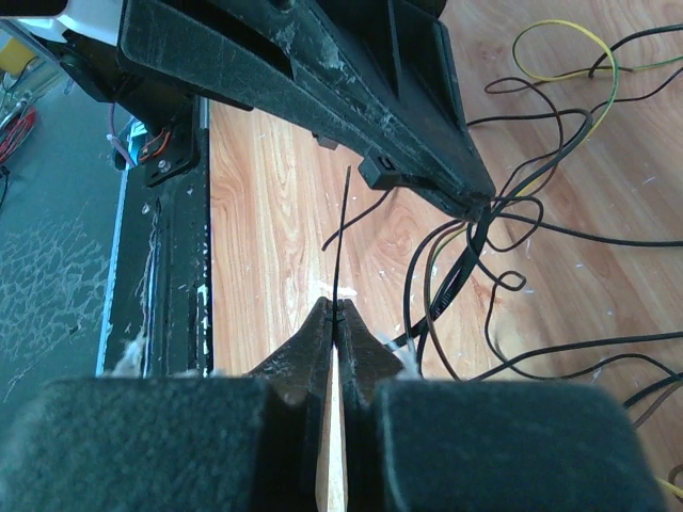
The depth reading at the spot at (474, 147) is 12.4 cm.
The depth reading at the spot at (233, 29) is 12.5 cm.
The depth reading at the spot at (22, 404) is 40.1 cm.
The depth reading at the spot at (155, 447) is 3.1 cm.
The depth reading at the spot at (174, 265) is 38.6 cm.
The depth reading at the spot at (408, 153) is 11.5 cm.
